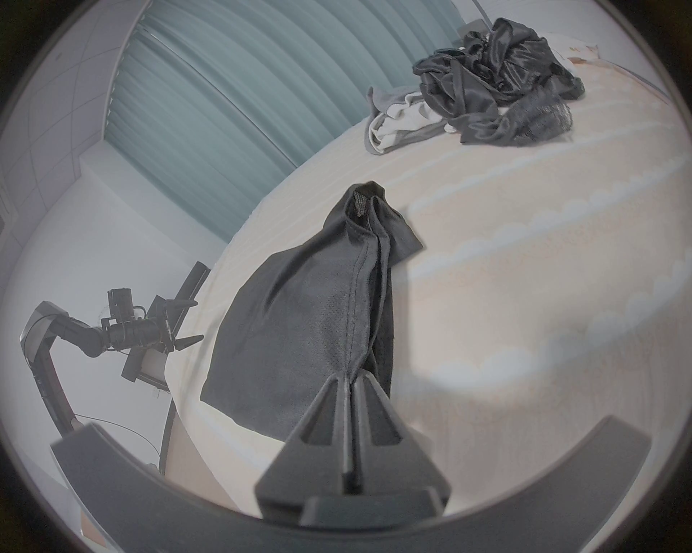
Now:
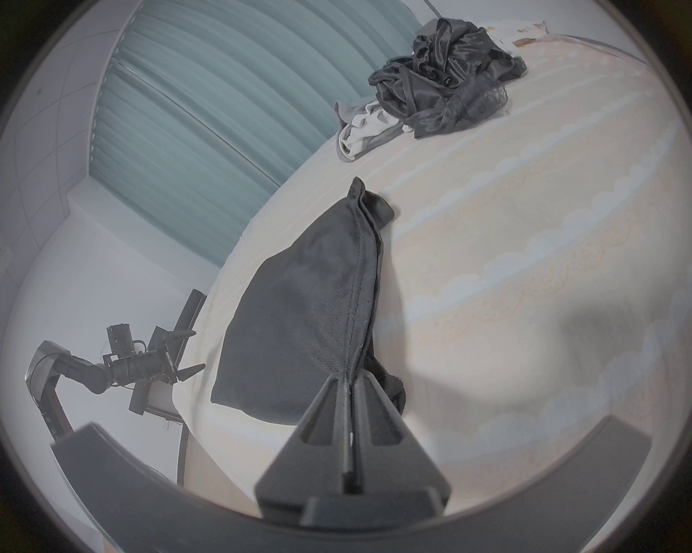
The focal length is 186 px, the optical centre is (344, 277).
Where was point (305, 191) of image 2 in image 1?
[323, 179]
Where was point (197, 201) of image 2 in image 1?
[210, 173]
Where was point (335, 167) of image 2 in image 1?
[359, 158]
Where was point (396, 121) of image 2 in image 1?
[438, 119]
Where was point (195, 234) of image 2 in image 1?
[205, 207]
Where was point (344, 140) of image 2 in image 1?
[374, 130]
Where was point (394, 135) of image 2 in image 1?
[433, 133]
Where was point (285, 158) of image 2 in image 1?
[305, 140]
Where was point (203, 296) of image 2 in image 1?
[207, 270]
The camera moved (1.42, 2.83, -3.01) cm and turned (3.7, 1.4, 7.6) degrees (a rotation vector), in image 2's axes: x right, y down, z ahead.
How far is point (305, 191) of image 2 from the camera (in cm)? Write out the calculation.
Same point in image 1: (323, 179)
Lens distortion: too large to triangulate
Depth ≈ 50.5 cm
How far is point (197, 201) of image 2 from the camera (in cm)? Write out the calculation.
Same point in image 1: (210, 173)
Lens distortion: too large to triangulate
Depth ≈ 148.7 cm
